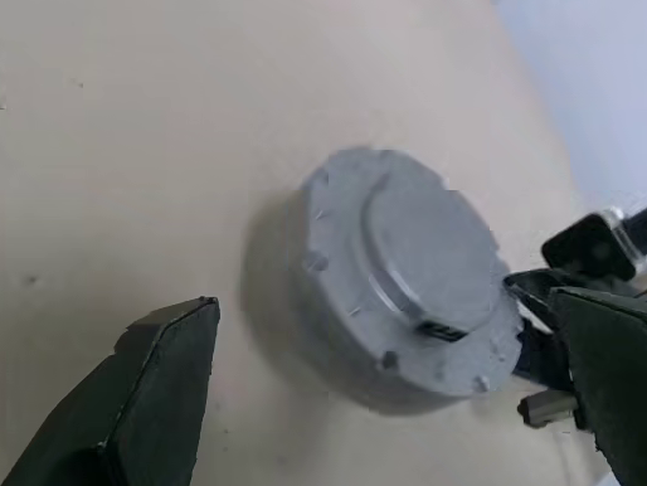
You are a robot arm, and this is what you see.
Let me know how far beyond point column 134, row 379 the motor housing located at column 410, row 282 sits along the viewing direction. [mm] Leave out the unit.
70

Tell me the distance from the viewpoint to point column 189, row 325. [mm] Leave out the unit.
87

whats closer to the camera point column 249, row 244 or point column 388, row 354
point column 388, row 354

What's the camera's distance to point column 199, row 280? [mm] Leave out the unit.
157

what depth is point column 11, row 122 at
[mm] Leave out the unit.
139

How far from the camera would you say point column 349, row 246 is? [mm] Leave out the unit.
139

